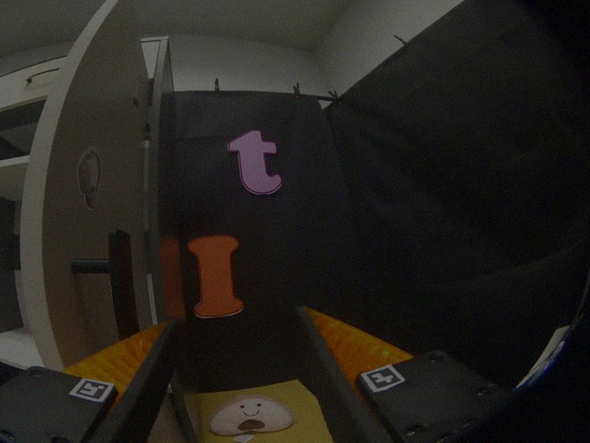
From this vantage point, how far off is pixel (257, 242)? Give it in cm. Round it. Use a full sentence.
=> From the lens, pixel (257, 242) is about 88 centimeters away.
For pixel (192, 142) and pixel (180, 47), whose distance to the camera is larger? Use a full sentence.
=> When pixel (192, 142) and pixel (180, 47) are compared by camera distance, the farther is pixel (180, 47).
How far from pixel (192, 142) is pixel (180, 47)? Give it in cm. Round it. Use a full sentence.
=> As the crow flies, pixel (180, 47) to pixel (192, 142) is 134 centimeters.
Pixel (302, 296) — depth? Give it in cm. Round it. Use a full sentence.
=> Pixel (302, 296) appears at a camera distance of 90 centimeters.
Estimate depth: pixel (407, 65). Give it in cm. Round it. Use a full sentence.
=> The camera sees pixel (407, 65) at a depth of 72 centimeters.
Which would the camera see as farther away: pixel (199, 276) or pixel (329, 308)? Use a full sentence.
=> Between pixel (199, 276) and pixel (329, 308), the more distant from the lens is pixel (329, 308).
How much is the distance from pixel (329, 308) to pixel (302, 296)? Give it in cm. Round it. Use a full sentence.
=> The distance of pixel (329, 308) from pixel (302, 296) is about 13 centimeters.
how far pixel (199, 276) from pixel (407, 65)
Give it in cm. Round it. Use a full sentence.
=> The segment joining pixel (199, 276) and pixel (407, 65) has a length of 112 centimeters.
